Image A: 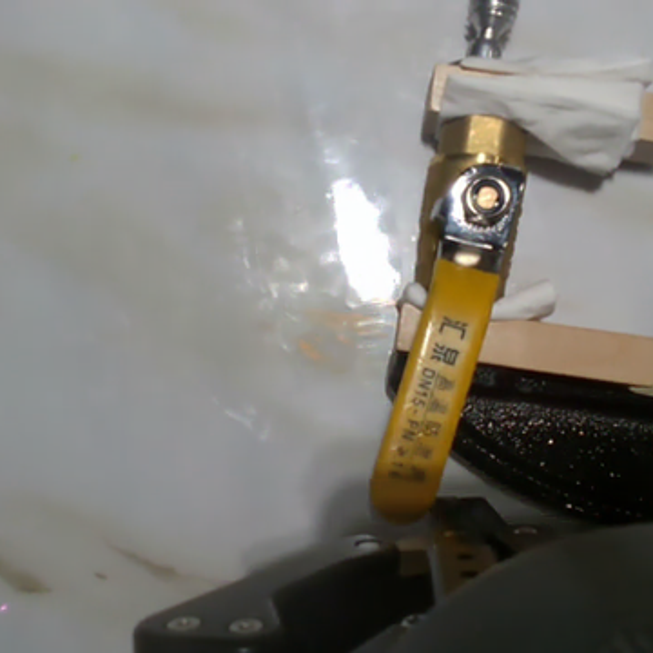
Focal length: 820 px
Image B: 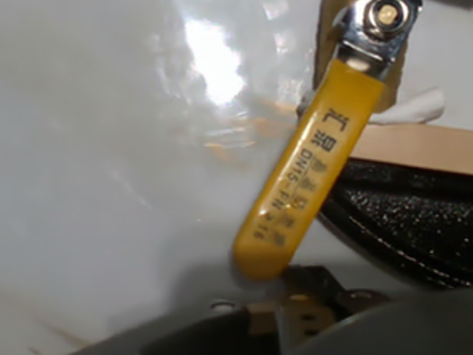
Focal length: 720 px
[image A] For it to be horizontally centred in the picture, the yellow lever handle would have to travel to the left.
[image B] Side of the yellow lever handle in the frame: right.
